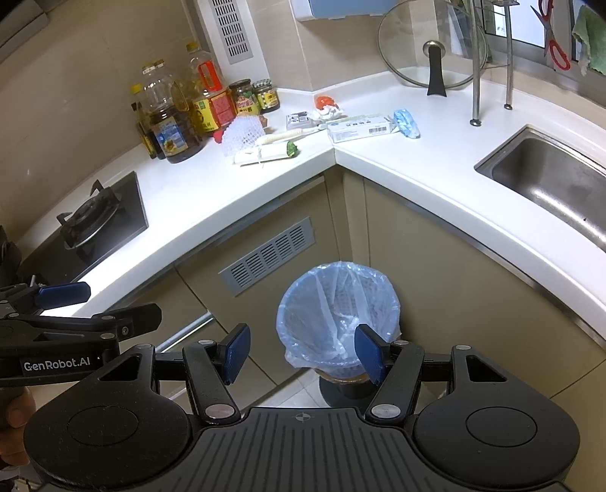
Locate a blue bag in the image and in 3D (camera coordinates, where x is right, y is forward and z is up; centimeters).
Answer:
(338, 314), at (9.4, 69.8, -13.2)

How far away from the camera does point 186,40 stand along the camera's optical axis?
0.65 metres

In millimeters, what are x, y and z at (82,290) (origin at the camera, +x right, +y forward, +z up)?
(-191, 193, -25)

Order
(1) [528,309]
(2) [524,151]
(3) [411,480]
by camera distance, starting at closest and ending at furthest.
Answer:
(3) [411,480]
(1) [528,309]
(2) [524,151]

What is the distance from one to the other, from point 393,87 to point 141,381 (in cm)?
95.8

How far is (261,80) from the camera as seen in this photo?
728 millimetres

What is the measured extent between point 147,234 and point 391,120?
53.5cm

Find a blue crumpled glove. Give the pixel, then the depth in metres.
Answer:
(406, 122), 0.485 metres

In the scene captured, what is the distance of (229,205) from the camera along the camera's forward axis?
0.46 meters

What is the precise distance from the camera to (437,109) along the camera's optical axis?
1.898 feet

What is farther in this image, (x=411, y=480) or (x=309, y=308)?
(x=309, y=308)

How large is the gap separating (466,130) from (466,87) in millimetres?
360

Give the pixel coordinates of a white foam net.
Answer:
(242, 133)

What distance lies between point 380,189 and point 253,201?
23.5 centimetres

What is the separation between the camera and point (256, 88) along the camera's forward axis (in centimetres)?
71.3

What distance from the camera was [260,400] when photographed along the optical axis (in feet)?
3.22

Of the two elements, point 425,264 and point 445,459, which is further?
point 425,264

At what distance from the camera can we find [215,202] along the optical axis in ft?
1.54

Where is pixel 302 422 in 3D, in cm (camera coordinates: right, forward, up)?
(0.0, 5.3, -3.4)

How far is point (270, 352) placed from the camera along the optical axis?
0.81 metres

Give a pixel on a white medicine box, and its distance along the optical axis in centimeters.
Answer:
[360, 128], 50.5 centimeters
